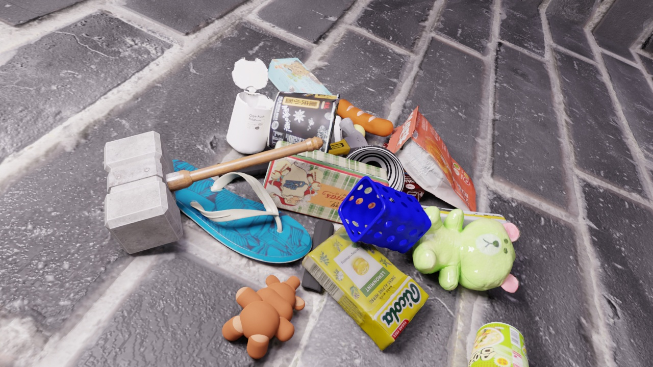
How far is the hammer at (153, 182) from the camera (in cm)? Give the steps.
Edge pixels: (105, 145), (321, 145)
Physical size across the line of sight ~ 32.4 cm
Size in the image = 321 - 105 = 216 px
Focal length ~ 470 px
Depth = focal length * physical size / size in the image = 470 * 32.4 / 216 = 70.5 cm
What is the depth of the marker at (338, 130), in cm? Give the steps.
Edge pixels: (336, 115), (338, 141)
Physical size across the line of sight ~ 5.7 cm
Size in the image = sqrt((338 - 336)**2 + (141 - 115)**2) = 26 px
Depth = focal length * physical size / size in the image = 470 * 5.7 / 26 = 103.0 cm
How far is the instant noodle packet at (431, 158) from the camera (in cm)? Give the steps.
Edge pixels: (406, 119), (475, 211)
Physical size across the line of sight ~ 24.1 cm
Size in the image = sqrt((475 - 406)**2 + (211 - 119)**2) = 115 px
Depth = focal length * physical size / size in the image = 470 * 24.1 / 115 = 98.5 cm
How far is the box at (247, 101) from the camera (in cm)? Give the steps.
Edge pixels: (256, 58), (247, 154)
Physical size across the line of sight ~ 18.4 cm
Size in the image = sqrt((256 - 247)**2 + (154 - 58)**2) = 96 px
Depth = focal length * physical size / size in the image = 470 * 18.4 / 96 = 90.1 cm
